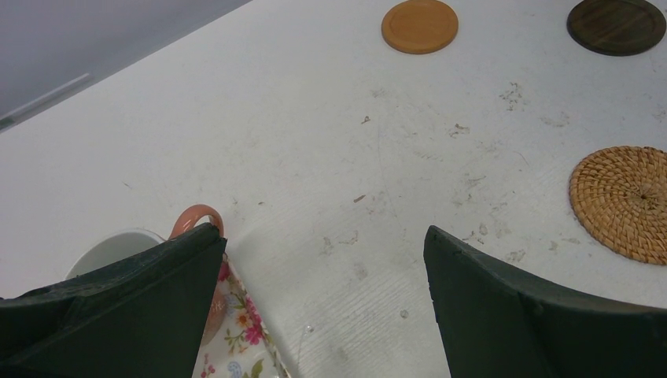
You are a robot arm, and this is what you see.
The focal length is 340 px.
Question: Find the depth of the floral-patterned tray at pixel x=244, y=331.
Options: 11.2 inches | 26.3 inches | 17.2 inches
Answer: 11.2 inches

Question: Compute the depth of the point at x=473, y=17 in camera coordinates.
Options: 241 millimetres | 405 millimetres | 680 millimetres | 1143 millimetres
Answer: 405 millimetres

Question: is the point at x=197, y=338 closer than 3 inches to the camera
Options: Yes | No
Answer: No

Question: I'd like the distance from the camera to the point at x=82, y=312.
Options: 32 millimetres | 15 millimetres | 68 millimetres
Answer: 68 millimetres

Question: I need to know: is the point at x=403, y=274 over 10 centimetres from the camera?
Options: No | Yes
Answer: Yes

